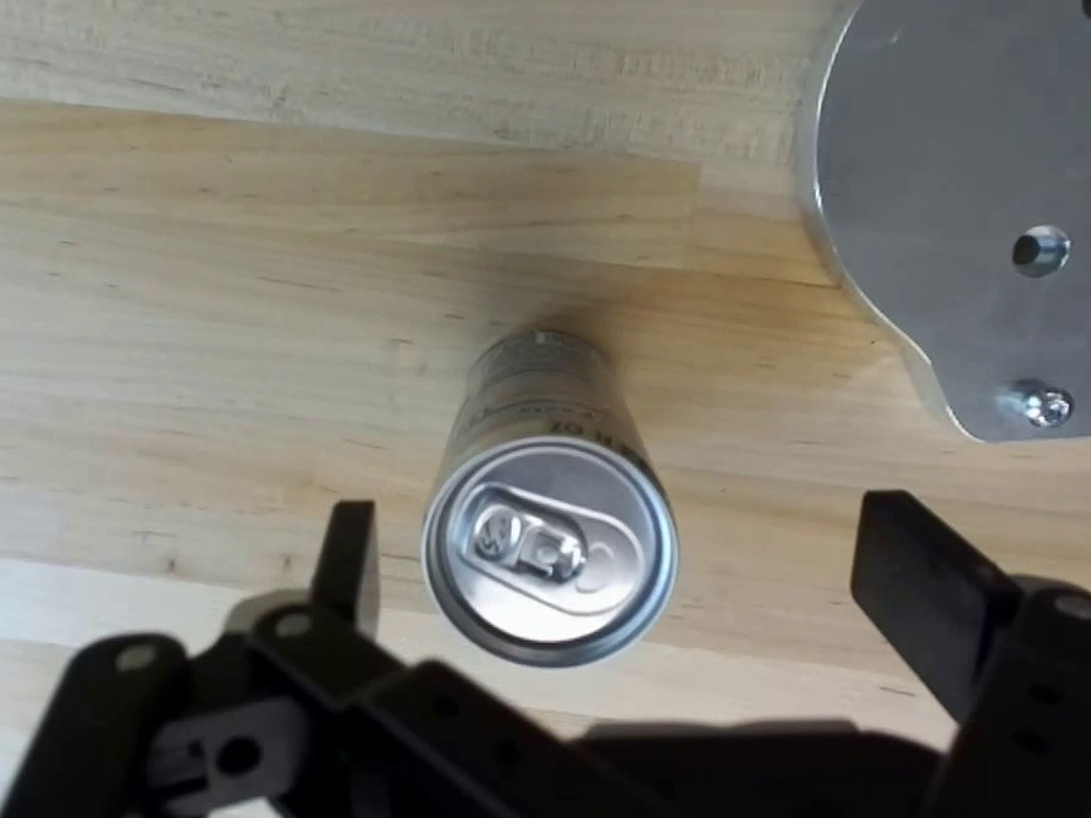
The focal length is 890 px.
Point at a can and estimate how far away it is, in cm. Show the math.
Pixel: (551, 539)
Edge pixels: (442, 467), (676, 539)
Span in the image = √((676 − 442)² + (539 − 467)²) = 245 px
Physical span ≈ 5.0 cm
Depth = focal length × physical span / span in the image = 890 × 5.0 / 245 = 18.2 cm
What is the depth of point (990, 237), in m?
0.264
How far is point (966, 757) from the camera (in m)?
0.080
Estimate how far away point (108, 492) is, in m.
0.331
